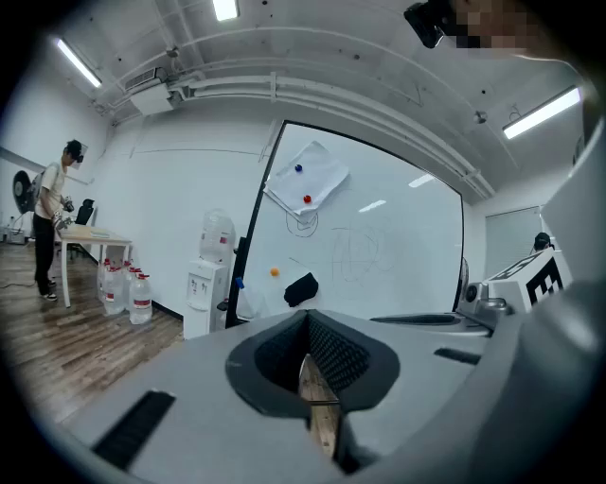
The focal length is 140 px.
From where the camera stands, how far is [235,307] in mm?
458

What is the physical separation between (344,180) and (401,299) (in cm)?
58.8

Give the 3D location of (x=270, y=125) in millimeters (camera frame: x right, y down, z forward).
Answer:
(-449, -1544, 1563)

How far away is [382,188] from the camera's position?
57.5 centimetres

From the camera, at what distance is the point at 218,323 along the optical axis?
114.9 centimetres

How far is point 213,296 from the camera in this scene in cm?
111.0

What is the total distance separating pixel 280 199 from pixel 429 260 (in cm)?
76.3

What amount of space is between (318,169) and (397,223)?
41.7 cm

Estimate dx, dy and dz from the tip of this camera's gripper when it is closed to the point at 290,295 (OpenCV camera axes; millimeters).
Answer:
(-56, 133, 360)

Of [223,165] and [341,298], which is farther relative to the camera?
[223,165]

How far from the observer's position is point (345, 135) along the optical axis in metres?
0.576

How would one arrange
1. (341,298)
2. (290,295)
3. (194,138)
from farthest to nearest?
(194,138)
(341,298)
(290,295)

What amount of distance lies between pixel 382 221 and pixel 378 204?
7.6 centimetres

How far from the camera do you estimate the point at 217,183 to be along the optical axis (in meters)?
1.447

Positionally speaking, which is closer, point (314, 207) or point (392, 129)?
point (314, 207)

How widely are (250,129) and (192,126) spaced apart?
0.999 metres

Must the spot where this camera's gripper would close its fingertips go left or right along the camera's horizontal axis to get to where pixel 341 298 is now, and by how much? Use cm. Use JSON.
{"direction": "right", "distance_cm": 13.6}

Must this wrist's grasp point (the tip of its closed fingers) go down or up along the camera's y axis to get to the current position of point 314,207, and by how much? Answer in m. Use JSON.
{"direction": "up", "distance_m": 0.181}

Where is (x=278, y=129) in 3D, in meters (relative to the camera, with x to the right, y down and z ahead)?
(-0.331, -1.471, 1.570)

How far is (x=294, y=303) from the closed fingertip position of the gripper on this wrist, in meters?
0.397

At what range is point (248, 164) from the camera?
1500 millimetres

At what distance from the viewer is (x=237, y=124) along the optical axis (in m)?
1.523

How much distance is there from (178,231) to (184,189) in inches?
20.62

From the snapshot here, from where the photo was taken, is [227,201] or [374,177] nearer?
[374,177]

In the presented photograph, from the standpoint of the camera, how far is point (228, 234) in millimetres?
1296

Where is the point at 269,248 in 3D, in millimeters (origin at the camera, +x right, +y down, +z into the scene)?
(-127, 25, 512)

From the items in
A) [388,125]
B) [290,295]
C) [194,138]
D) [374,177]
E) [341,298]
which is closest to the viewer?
[290,295]
